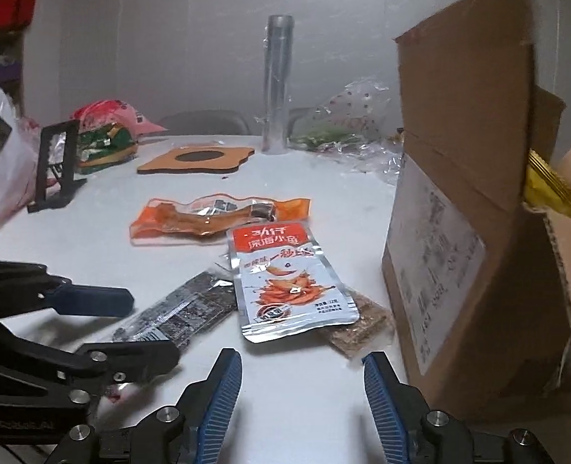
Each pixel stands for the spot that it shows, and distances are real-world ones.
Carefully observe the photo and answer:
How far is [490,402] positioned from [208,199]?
29.9 centimetres

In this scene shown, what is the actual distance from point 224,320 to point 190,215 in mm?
136

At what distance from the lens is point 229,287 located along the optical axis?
0.676 ft

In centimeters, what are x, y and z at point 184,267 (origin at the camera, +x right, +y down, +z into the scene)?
(-8.2, 2.7, 23.7)

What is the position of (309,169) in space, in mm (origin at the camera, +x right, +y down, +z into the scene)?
(40, -108, 522)

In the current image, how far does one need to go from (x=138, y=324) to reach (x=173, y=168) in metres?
0.377

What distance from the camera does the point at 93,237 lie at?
0.924 ft

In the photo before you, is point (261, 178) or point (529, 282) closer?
point (529, 282)

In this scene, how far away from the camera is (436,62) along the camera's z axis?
0.388 feet

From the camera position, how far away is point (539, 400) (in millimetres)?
109

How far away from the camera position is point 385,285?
0.228m

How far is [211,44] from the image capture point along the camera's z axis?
1096 mm

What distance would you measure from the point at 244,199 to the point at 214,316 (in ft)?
0.542

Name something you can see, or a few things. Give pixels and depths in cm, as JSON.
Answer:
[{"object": "brown grain bar", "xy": [362, 324], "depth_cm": 17.2}]

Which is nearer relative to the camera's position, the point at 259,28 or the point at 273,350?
the point at 273,350

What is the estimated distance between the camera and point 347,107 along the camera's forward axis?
1.824 feet

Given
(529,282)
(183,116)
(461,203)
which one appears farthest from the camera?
(183,116)

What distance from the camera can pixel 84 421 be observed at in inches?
2.82
